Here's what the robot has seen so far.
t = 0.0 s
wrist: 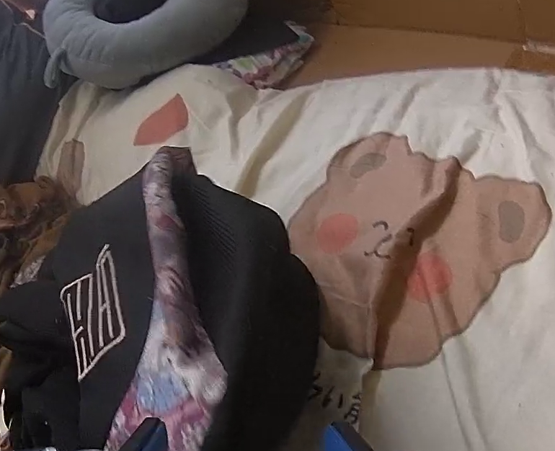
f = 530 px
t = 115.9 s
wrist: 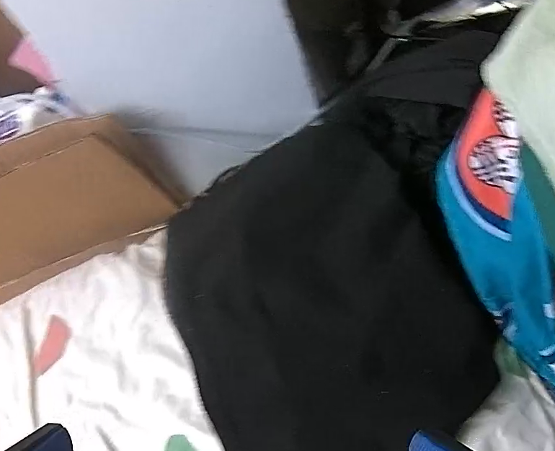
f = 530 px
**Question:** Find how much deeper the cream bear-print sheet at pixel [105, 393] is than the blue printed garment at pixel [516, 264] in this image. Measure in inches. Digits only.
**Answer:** 7.6

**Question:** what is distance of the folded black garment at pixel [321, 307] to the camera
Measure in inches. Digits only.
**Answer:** 18.7

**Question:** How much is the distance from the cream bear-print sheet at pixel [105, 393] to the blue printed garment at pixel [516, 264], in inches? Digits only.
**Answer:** 18.5

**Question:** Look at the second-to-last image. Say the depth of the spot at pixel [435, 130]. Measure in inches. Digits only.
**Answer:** 17.4

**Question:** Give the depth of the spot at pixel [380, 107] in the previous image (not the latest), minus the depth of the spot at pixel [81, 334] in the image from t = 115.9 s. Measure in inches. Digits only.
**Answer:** -6.1

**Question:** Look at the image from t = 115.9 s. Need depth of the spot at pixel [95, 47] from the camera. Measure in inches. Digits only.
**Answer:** 18.9

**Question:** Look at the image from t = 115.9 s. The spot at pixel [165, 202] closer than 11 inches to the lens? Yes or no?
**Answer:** No

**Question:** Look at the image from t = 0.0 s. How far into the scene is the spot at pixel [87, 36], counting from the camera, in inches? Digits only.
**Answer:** 24.6

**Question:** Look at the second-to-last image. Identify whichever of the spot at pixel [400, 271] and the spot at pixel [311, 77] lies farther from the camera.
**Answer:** spot at pixel [311, 77]

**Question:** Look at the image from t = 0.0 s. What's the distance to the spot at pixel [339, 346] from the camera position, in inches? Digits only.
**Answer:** 13.6

